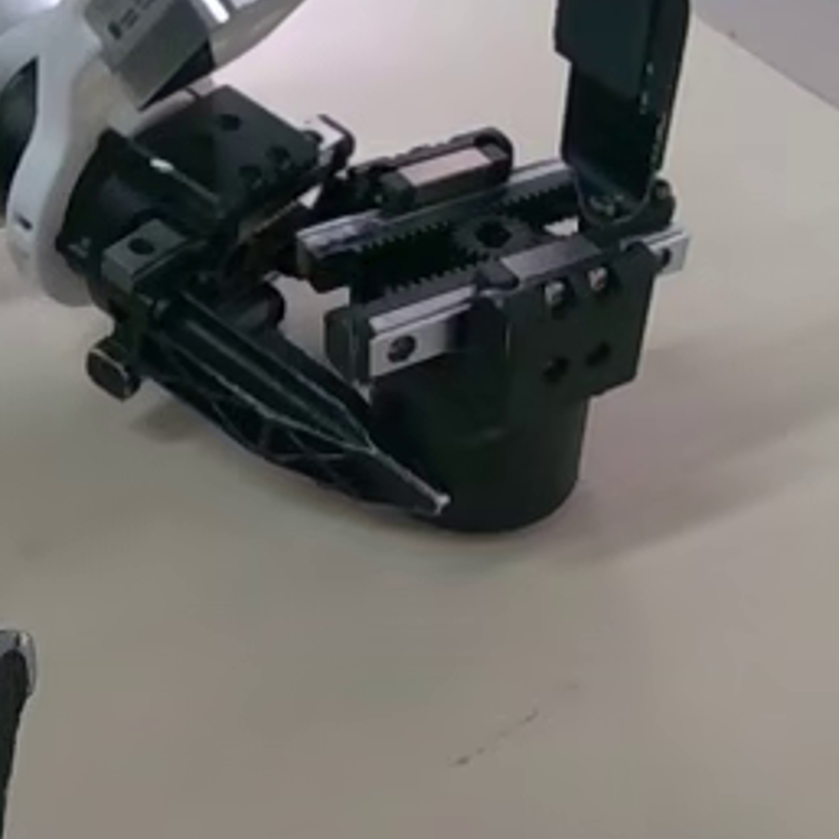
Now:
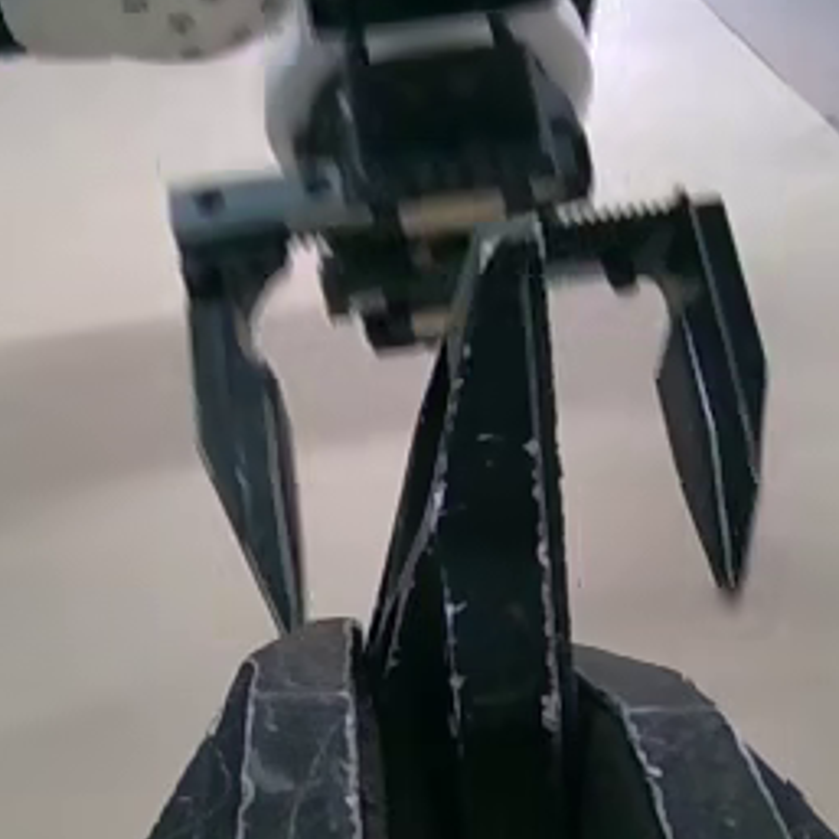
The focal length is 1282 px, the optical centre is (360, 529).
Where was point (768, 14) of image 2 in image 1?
out of view
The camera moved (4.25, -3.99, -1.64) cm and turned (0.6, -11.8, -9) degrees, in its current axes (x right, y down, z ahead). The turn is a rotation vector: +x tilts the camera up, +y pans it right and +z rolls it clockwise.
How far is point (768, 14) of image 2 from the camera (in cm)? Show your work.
Match in image 1: out of view, so can't triangulate
Estimated depth: about 51.5 cm
